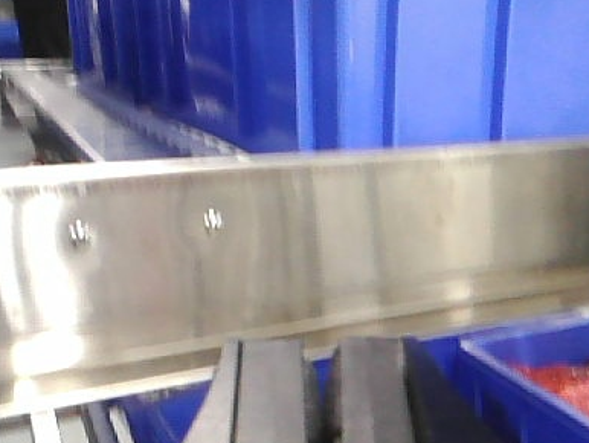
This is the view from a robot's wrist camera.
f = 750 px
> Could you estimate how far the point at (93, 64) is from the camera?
About 96.8 centimetres.
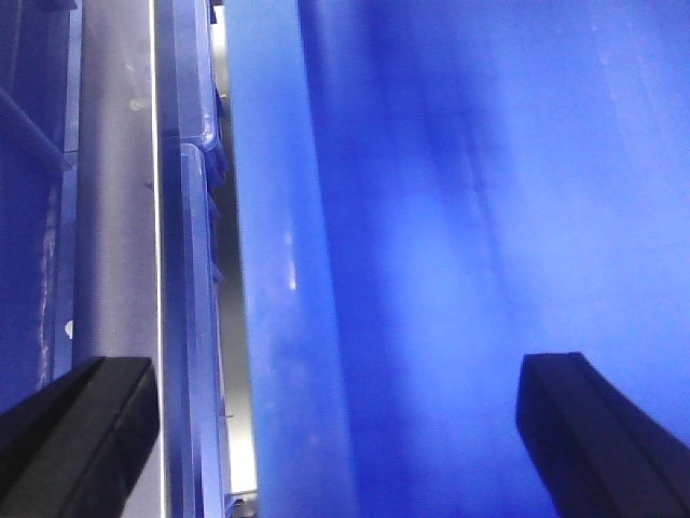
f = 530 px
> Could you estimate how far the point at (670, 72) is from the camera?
About 29.1 centimetres.
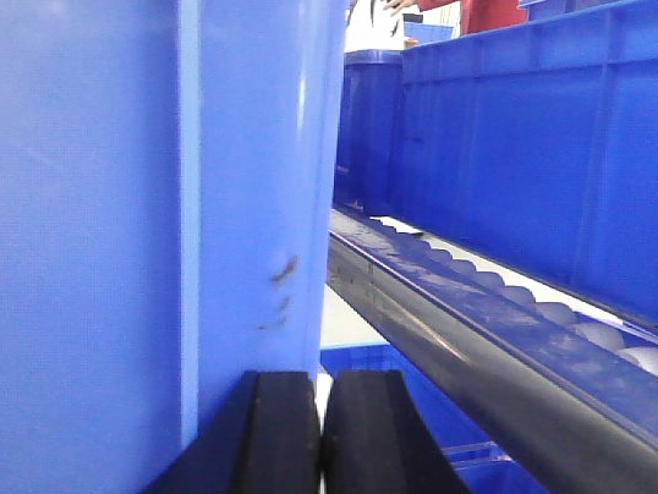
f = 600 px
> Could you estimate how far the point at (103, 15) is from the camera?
About 8.1 centimetres.
